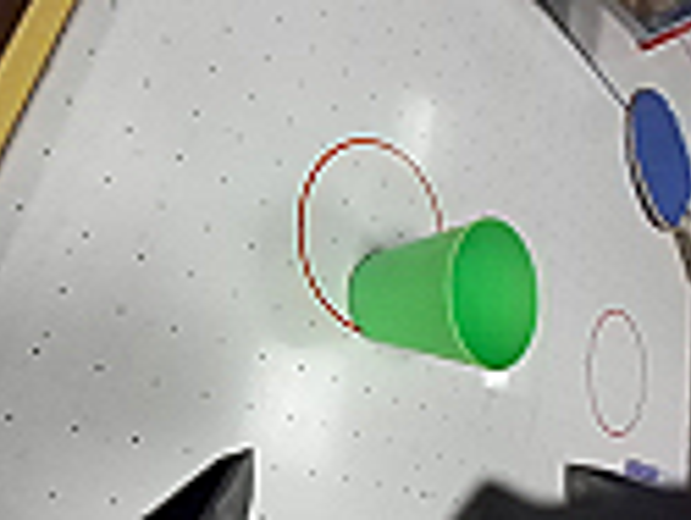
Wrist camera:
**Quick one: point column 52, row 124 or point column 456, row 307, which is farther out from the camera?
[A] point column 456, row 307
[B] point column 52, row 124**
A

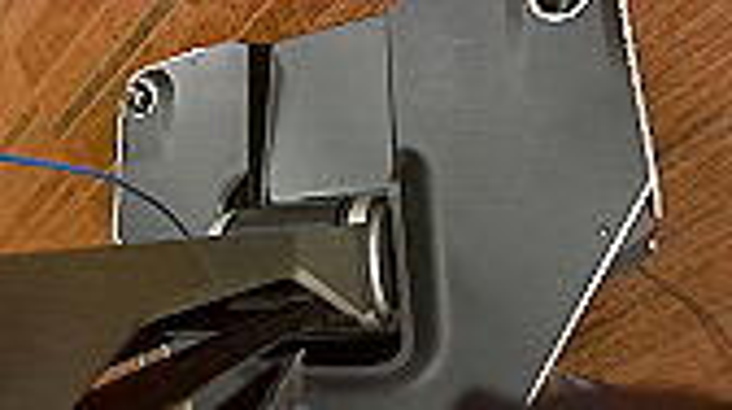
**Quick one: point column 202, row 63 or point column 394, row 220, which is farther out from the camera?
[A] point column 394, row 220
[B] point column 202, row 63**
B

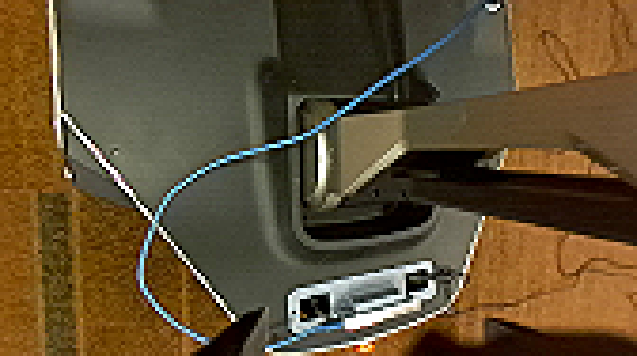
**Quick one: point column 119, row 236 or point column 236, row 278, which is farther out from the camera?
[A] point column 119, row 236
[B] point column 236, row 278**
A

